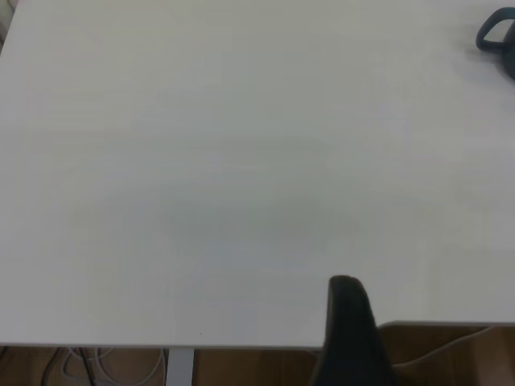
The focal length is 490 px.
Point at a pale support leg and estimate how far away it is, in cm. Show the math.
Position in the image: (179, 373)
Endpoints: (167, 366), (192, 368)
Size in pixels = √((192 − 167)² + (368 − 366)²) = 25 px
Physical size ≈ 6.2 cm
Depth = focal length × physical size ÷ size in pixels = 490 × 6.2 ÷ 25 = 121.5 cm
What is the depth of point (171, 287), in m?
0.471
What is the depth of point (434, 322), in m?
0.457
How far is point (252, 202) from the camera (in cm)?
50.9
